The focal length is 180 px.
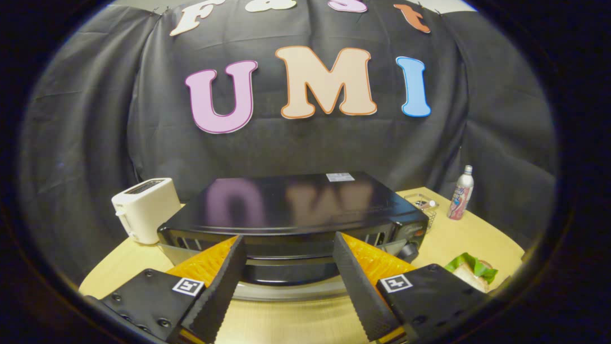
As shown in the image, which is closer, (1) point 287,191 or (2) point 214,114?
(1) point 287,191

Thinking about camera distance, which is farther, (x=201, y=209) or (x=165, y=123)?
(x=165, y=123)

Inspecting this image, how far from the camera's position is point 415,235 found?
0.18m

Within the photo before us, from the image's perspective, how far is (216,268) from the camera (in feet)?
0.28

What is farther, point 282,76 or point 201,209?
point 282,76

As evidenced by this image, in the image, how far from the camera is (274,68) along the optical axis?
0.54 m

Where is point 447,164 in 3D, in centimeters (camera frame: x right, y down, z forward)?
(73.7, -4.0, 74.4)

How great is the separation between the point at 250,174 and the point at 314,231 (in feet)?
1.83

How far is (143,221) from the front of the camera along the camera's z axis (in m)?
0.31

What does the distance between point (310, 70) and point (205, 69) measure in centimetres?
41.7

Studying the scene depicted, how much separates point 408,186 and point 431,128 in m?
0.33

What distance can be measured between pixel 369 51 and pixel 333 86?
25.4 centimetres

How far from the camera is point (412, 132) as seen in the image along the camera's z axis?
2.189ft

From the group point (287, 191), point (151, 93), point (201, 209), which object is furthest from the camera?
point (151, 93)

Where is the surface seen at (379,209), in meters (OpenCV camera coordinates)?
(0.092, 0.054, 0.210)

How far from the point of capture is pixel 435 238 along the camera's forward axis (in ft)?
1.30

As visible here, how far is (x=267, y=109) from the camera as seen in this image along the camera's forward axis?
0.60 meters

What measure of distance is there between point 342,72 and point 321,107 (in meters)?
0.18

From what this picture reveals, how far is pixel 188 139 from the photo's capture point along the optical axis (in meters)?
0.62

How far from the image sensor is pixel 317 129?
633mm

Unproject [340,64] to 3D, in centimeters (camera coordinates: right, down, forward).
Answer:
(13.3, -44.5, 55.2)

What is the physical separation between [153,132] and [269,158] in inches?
21.80

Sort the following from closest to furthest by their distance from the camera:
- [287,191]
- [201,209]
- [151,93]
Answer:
[201,209] → [287,191] → [151,93]
